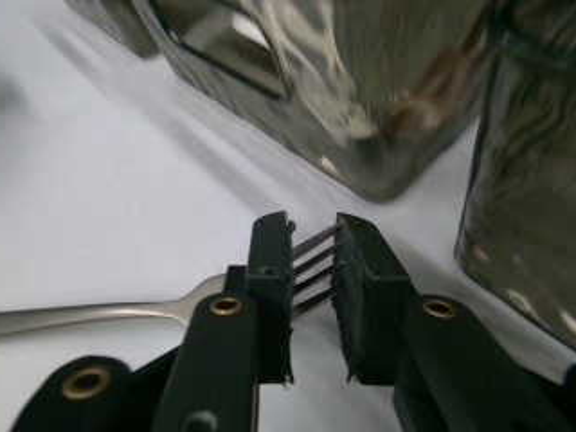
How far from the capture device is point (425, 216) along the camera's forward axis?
12.9cm

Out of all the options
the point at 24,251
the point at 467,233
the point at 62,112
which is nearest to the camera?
the point at 467,233

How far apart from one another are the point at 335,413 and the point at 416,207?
0.068m

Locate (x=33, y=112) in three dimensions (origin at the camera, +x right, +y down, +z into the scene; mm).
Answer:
(-161, -65, 239)

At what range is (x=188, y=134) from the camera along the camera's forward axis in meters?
0.183

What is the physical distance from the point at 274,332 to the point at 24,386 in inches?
4.57

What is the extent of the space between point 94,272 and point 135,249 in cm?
1.9

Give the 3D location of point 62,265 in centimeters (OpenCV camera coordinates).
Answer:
(-9.5, 2.1, 16.0)

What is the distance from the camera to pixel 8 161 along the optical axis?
216 mm

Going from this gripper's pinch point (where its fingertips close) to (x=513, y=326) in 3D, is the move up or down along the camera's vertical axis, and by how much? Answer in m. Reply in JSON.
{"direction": "down", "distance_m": 0.023}

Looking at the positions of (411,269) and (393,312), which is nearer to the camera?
(393,312)

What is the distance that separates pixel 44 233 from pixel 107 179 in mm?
37

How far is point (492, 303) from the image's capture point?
4.33 inches

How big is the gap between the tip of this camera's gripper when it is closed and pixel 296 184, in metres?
0.041

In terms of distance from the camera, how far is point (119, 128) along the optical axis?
0.202 m

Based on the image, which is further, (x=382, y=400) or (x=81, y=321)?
(x=81, y=321)

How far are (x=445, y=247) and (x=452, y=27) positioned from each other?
2.43 inches

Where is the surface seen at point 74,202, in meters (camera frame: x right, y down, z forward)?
(-0.101, -0.006, 0.180)

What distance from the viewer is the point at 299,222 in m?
0.140

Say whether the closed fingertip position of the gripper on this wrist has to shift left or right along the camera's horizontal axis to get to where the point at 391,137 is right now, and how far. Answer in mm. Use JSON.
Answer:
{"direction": "right", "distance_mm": 26}

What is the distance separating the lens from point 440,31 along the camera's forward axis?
0.097 m

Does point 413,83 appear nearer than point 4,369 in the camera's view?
Yes

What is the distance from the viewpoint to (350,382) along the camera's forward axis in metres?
0.108

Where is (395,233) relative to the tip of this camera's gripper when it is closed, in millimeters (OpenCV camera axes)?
(31, -1, 16)

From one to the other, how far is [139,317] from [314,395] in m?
0.068

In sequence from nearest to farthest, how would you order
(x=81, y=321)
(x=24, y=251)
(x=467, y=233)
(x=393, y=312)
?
(x=393, y=312)
(x=467, y=233)
(x=81, y=321)
(x=24, y=251)

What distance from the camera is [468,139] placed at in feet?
0.462
